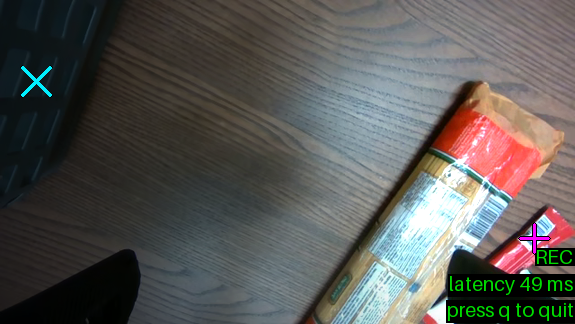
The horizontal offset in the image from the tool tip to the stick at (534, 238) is 226 millimeters right.
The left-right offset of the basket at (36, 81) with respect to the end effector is 142 millimeters left.
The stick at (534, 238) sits 265 millimeters from the camera.
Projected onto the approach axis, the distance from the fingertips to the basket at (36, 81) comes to 96 millimeters.
